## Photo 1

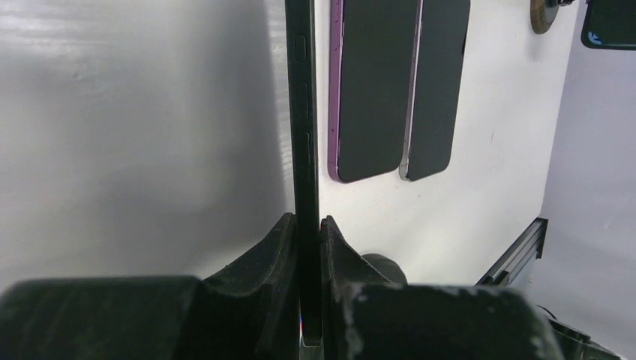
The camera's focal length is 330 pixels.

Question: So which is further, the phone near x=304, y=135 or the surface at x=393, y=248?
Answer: The surface at x=393, y=248 is more distant.

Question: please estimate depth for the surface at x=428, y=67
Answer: It's roughly 24.1 cm from the lens.

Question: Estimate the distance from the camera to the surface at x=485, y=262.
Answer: I'd estimate 47.0 cm.

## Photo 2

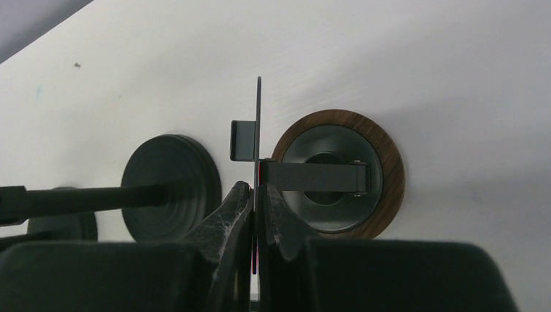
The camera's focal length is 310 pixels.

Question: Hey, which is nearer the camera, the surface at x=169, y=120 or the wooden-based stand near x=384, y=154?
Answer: Should be the wooden-based stand near x=384, y=154.

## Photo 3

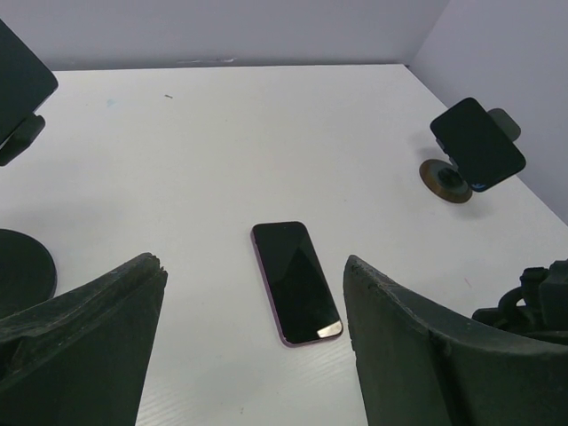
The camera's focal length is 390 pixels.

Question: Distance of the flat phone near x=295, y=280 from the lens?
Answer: Roughly 42.8 cm.

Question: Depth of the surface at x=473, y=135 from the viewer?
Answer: The surface at x=473, y=135 sits about 57.4 cm away.

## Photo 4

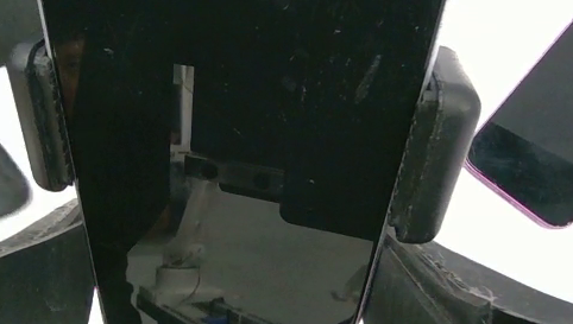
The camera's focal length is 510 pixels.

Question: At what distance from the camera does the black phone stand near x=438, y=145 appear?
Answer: I'd say 9.9 cm.

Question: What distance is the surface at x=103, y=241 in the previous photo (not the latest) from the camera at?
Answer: 38.9 cm from the camera.

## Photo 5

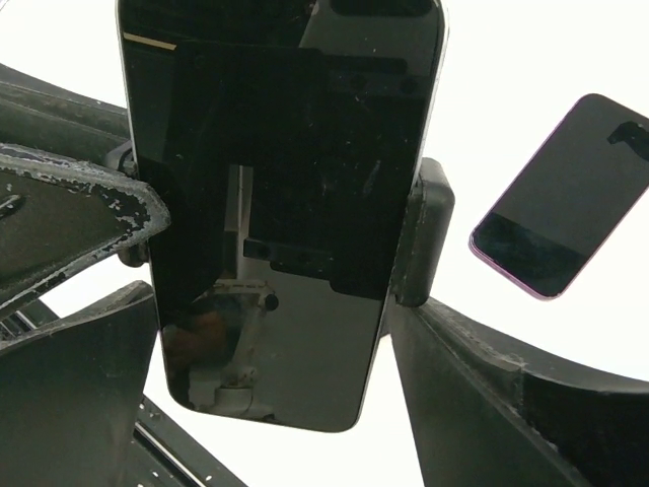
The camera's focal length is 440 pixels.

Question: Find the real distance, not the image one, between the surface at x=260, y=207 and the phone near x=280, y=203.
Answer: They're about 0.5 cm apart.

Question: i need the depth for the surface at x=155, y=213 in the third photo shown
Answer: Looks like 43.1 cm.

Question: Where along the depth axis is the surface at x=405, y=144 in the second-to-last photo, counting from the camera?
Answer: Roughly 10.0 cm from the viewpoint.

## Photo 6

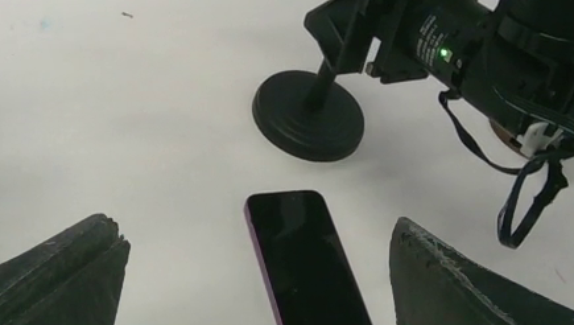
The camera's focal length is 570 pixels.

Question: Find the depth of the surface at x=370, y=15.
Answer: It's about 42.7 cm away.

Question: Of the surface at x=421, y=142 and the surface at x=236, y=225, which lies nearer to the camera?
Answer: The surface at x=236, y=225, by the look of it.

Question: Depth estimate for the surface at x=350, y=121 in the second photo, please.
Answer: The surface at x=350, y=121 in the second photo sits about 22.1 cm away.

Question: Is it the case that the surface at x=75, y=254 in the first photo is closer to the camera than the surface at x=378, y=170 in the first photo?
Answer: Yes

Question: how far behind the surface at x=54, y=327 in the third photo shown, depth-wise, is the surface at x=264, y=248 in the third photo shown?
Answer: Estimated 36.6 cm.

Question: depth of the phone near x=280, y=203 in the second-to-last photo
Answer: Around 10.9 cm.

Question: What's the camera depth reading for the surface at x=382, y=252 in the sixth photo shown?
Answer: Roughly 48.6 cm from the viewpoint.

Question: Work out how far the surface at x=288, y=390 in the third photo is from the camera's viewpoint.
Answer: Roughly 35.8 cm.

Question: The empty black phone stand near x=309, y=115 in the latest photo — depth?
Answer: I'd estimate 55.0 cm.

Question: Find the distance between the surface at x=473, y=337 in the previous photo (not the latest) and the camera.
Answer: Roughly 10.0 cm from the viewpoint.

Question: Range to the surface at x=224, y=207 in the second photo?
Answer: Somewhere near 10.9 cm.

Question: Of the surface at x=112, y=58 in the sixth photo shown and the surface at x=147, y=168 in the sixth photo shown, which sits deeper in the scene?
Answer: The surface at x=112, y=58 in the sixth photo shown is further.

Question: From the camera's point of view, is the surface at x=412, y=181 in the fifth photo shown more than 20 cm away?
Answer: No

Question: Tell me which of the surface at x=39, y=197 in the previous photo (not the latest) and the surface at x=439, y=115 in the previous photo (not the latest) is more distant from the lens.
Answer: The surface at x=439, y=115 in the previous photo (not the latest) sits farther back.

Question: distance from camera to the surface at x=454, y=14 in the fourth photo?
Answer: 33.6 cm, roughly.

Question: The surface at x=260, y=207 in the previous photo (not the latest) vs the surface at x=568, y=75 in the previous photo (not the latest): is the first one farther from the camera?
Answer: No

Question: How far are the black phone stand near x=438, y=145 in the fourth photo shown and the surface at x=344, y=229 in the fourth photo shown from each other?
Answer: 2.7 cm

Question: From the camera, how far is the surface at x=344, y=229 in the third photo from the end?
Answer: I'd estimate 11.2 cm.

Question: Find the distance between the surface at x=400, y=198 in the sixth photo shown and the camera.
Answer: Estimated at 53.3 cm.

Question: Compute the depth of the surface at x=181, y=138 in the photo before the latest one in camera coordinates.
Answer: Its depth is about 10.1 cm.

